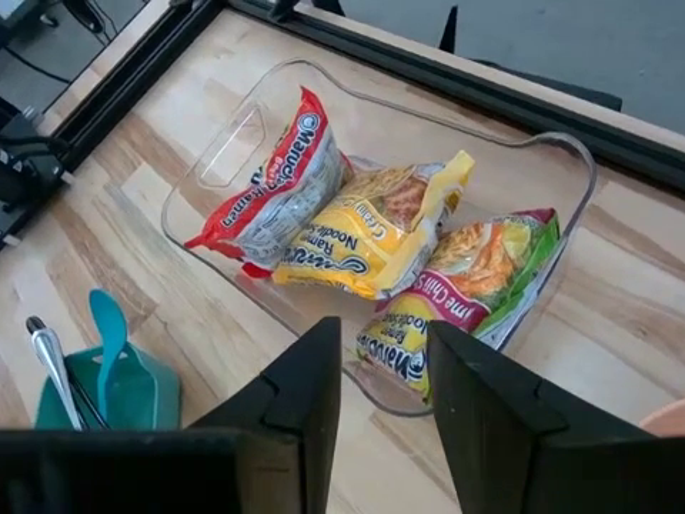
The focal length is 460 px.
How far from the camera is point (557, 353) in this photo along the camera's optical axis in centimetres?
29.5

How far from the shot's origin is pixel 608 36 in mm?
1374

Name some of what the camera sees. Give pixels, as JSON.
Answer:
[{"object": "clear container", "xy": [301, 303]}]

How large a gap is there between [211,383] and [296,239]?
15.1cm

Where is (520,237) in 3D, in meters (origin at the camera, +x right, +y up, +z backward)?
(0.090, 0.010, -0.234)

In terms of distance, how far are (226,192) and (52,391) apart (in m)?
0.238

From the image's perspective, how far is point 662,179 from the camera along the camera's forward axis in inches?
12.07

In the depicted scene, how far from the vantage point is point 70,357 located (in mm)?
384

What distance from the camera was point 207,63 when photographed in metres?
0.600

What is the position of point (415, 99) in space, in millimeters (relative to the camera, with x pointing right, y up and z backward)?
(69, 147, -432)

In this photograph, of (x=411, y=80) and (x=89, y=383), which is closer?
(x=89, y=383)

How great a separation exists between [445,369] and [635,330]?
0.254 m

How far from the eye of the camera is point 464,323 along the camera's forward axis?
22.6 cm

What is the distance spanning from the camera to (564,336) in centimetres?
29.7

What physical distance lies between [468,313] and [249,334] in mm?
222

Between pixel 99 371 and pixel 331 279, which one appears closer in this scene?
pixel 331 279

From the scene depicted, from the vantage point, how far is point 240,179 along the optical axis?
1.579 feet
